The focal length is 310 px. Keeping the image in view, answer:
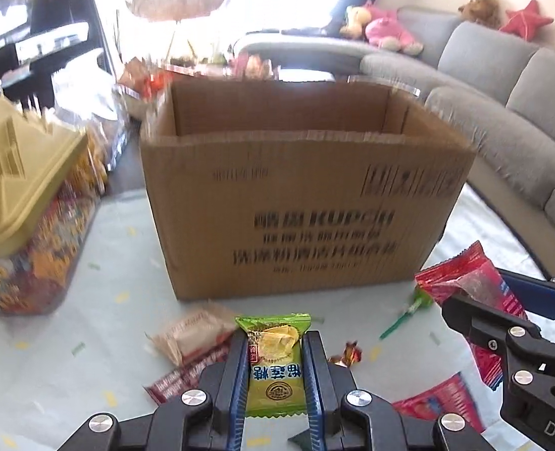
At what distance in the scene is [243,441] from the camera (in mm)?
169

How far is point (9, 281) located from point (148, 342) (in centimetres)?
14.7

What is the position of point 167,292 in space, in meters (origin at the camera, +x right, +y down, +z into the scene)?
(-0.099, 0.058, 0.263)

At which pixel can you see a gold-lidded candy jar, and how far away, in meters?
(12, 201), 0.187 meters

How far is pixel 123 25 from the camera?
2.912 metres

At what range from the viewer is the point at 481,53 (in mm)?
1361

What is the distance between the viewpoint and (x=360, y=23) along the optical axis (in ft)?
6.692

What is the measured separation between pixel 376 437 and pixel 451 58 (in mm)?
2205

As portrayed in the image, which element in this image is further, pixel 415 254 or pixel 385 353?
pixel 415 254

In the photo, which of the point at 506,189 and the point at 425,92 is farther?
the point at 425,92

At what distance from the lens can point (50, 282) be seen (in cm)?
23.0

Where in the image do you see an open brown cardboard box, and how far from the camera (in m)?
(304, 201), 0.200 m

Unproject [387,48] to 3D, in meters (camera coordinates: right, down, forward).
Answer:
(0.760, -1.266, 1.832)

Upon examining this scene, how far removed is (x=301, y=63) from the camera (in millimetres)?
1689

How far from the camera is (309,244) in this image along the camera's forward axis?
8.97 inches

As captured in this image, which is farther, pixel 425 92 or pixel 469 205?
pixel 425 92

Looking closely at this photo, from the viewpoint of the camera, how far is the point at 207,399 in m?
0.071

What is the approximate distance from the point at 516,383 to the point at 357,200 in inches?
6.03
